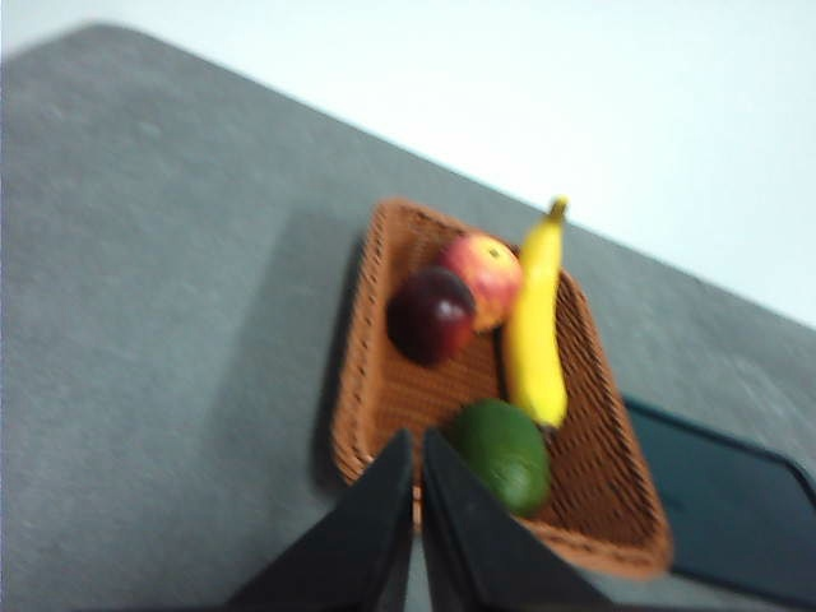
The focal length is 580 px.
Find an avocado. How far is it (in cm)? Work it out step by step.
Pixel: (506, 454)
Edge pixels: (467, 406), (546, 496)
Apparent span = √((546 − 467)² + (496 − 406)²) = 120 px
Physical span ≈ 6.5 cm
Distance = focal length × physical span / apparent span = 580 × 6.5 / 120 = 31.4 cm
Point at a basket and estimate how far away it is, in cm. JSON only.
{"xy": [364, 369], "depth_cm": 30.7}
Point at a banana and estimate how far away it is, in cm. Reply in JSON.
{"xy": [534, 319], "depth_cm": 43.9}
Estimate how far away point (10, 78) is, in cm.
46.9
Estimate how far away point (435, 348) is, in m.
0.39
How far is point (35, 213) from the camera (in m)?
0.37
